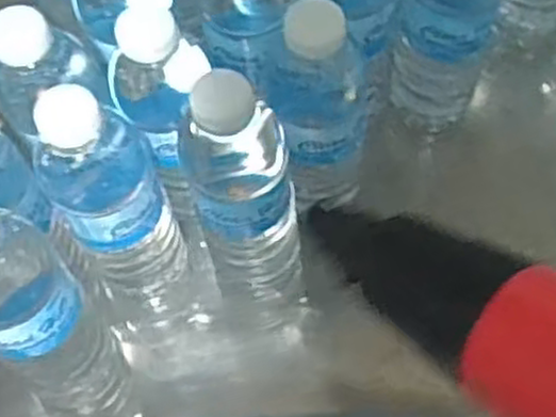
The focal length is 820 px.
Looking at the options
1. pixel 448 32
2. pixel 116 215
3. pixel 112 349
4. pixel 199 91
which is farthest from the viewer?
pixel 112 349

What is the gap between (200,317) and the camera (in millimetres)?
587

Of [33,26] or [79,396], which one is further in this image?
[79,396]

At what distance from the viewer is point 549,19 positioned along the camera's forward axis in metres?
0.638

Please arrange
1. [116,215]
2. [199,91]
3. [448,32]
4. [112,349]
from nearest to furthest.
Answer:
[199,91], [116,215], [448,32], [112,349]

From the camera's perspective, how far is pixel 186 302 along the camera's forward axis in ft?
1.909

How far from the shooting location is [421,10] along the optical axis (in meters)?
0.508

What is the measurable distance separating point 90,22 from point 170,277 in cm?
18.9

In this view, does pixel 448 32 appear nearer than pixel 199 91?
No

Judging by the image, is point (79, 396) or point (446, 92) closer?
point (79, 396)

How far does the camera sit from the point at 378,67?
584 millimetres

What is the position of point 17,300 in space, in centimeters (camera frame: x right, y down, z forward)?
(-13.1, 4.6, 41.4)

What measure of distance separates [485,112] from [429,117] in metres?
0.058

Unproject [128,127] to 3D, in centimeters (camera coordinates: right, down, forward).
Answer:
(-8.4, -4.5, 46.0)

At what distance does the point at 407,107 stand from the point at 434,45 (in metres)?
0.102

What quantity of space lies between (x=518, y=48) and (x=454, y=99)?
7.6 cm

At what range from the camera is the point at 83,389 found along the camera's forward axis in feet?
1.789

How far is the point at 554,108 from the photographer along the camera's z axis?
63.6 cm

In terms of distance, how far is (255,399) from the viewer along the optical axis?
61.7 cm

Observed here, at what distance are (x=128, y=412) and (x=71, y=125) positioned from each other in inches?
9.46

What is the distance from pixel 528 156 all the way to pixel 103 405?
365 mm

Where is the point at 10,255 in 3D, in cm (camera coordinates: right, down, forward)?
(-13.3, 2.3, 40.8)

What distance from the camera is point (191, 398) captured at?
1.973ft
